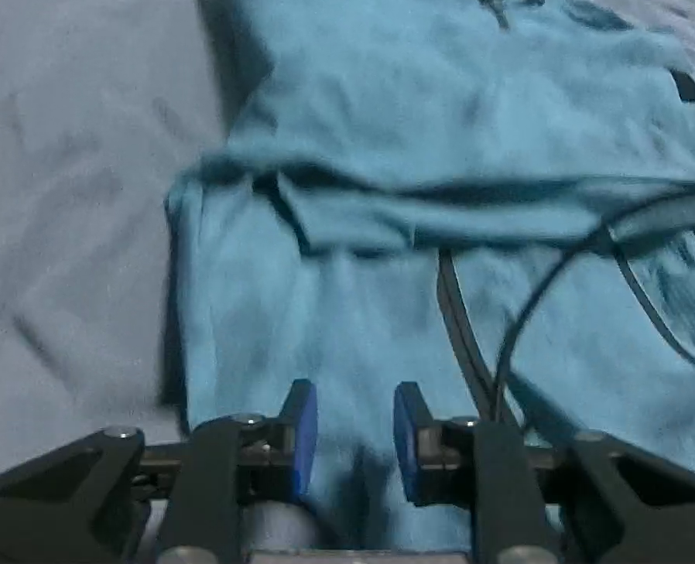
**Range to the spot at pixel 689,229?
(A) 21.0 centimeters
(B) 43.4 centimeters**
(B)

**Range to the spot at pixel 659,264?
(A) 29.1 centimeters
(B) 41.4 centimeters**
(B)

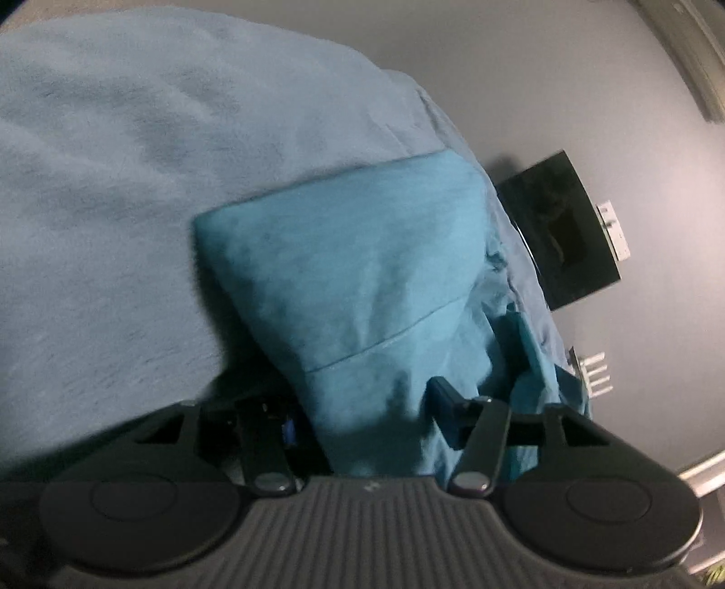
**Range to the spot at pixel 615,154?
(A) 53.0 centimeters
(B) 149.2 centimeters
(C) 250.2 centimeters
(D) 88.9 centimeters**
(B)

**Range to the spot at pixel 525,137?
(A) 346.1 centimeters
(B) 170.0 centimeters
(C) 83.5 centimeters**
(B)

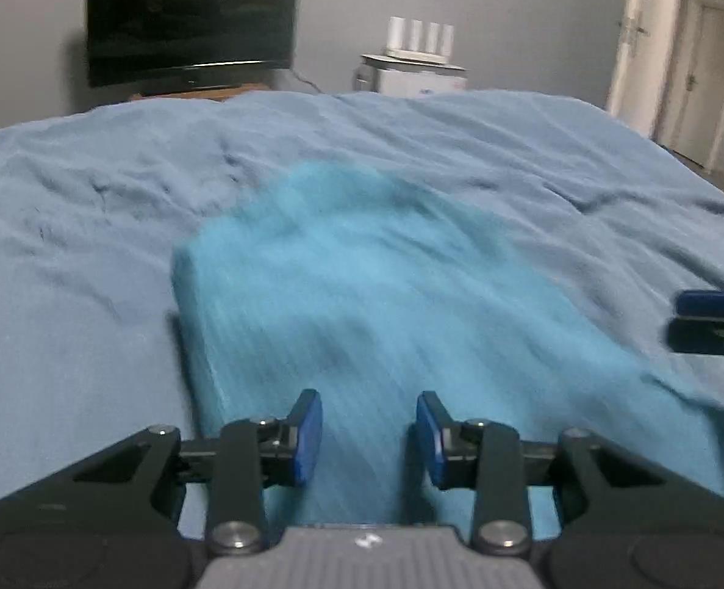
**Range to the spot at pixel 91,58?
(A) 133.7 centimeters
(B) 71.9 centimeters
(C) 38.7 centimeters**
(A)

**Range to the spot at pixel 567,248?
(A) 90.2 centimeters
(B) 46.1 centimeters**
(B)

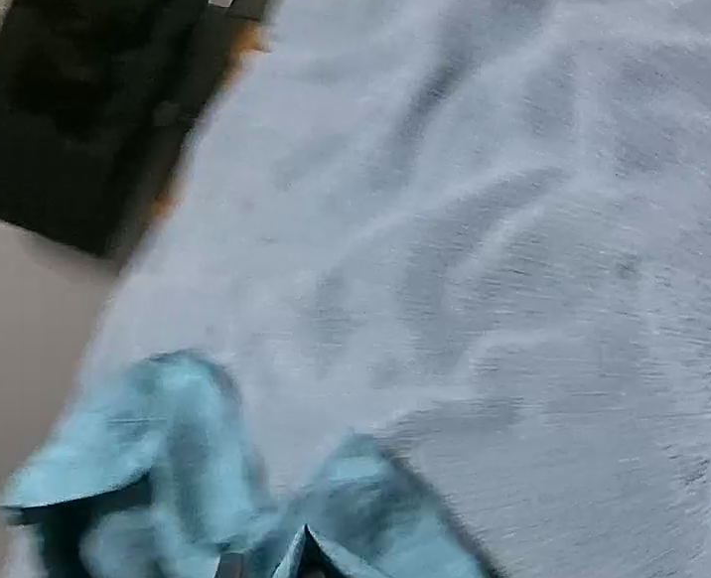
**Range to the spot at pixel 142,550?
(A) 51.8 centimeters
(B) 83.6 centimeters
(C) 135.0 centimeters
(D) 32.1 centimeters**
(A)

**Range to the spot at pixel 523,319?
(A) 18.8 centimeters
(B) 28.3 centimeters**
(B)

